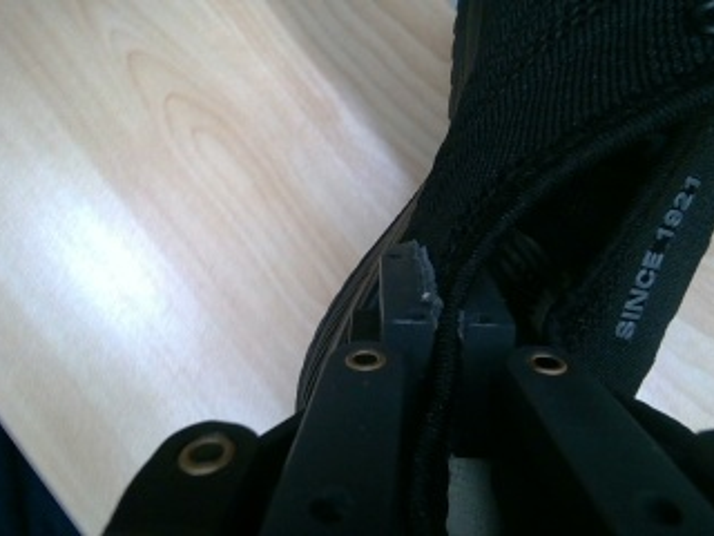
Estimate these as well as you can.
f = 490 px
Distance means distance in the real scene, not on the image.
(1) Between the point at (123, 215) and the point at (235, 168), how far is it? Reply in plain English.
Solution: That's roughly 0.054 m.
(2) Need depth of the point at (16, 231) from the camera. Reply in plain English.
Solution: About 0.222 m.
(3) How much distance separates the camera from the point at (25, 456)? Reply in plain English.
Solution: Around 0.208 m.
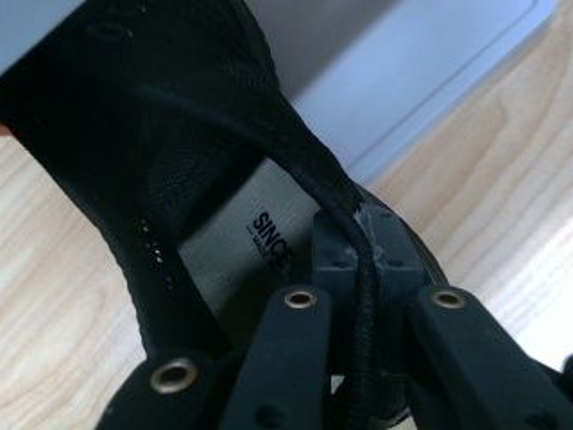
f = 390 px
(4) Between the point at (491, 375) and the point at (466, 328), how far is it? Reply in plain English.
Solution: That's roughly 0.011 m.
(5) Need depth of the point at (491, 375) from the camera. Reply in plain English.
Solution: About 0.052 m.
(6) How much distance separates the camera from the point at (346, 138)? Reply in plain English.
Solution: Around 0.176 m.
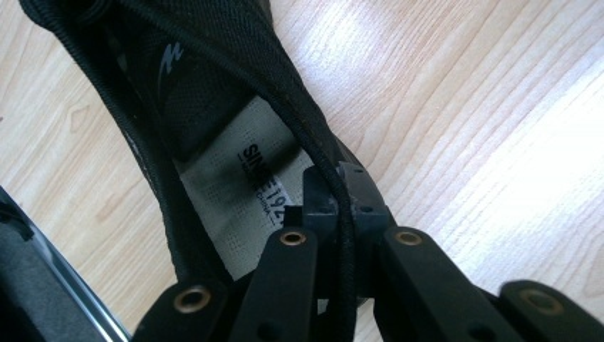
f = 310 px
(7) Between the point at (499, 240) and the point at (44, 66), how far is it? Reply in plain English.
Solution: That's roughly 0.318 m.
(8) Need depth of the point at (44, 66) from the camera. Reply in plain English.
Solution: About 0.217 m.
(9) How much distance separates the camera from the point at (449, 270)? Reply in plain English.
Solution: Around 0.062 m.
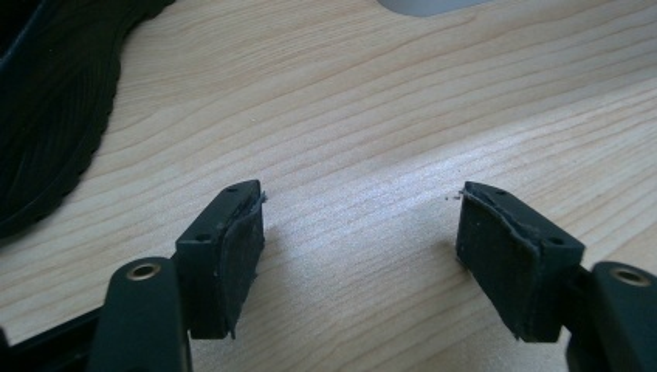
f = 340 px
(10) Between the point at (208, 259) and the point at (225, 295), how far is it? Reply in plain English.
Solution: That's roughly 0.010 m.
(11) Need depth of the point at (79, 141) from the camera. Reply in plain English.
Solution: About 0.162 m.
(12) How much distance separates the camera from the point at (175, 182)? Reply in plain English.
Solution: Around 0.164 m.
